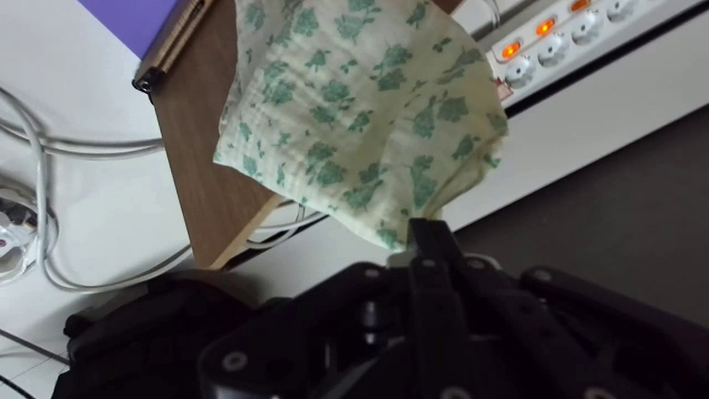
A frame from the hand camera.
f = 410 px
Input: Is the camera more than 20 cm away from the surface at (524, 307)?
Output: No.
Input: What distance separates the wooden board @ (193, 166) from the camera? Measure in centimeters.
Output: 34.8 cm.
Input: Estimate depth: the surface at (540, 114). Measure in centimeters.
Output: 56.0 cm.
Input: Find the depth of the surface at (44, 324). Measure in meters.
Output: 0.665 m.
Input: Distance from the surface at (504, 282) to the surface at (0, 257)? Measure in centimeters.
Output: 65.3 cm.
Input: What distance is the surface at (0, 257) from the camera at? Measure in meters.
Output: 0.529 m.
